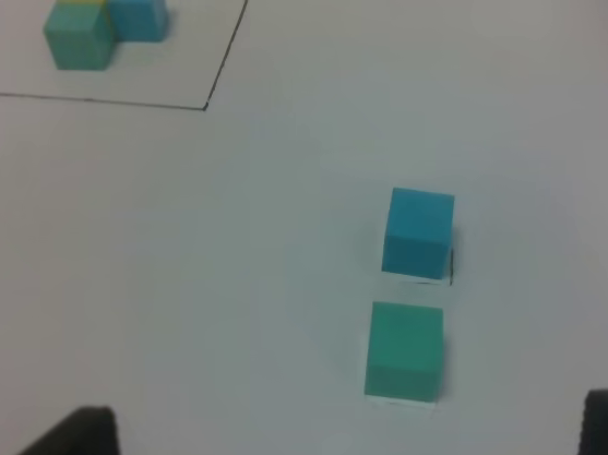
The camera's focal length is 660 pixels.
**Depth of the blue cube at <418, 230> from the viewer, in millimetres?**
412 mm

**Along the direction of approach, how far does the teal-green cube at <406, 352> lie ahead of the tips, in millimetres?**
212 mm

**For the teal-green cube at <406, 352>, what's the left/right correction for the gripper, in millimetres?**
right: 50 mm

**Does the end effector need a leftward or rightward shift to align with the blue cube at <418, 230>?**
right

